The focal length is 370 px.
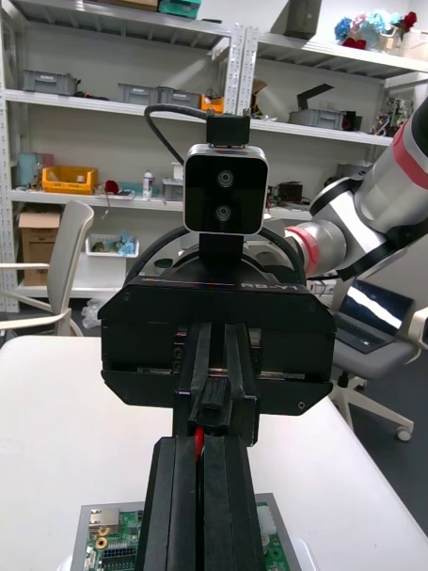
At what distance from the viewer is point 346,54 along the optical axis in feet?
8.06

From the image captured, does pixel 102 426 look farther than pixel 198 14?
No

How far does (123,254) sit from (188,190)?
257.8 centimetres

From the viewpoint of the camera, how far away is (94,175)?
2617mm

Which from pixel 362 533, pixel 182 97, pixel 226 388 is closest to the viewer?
pixel 226 388

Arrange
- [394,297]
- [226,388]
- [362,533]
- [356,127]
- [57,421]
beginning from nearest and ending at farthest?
[226,388], [362,533], [57,421], [394,297], [356,127]

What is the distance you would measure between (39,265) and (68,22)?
184.6cm

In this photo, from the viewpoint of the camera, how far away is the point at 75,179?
8.634ft

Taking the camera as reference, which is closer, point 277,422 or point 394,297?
point 277,422

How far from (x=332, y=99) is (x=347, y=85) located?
16.2cm

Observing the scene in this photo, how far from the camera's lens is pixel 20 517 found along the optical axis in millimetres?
480

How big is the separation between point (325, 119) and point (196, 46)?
107.1 cm

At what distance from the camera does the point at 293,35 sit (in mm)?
2307

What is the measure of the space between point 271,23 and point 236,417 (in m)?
3.09

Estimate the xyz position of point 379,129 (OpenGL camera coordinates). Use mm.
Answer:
(1284, 1214, -2842)

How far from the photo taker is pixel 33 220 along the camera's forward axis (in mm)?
2416

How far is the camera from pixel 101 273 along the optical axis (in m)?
2.73

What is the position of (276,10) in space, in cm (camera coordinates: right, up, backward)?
(43.2, 191.4, -252.1)

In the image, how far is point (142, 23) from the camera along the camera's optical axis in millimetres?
2205

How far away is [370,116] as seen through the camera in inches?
119.34

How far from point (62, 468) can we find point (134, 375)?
486 millimetres

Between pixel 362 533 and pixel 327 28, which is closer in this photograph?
pixel 362 533

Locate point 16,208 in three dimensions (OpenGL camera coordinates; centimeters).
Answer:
(-132.8, 51.9, -244.2)
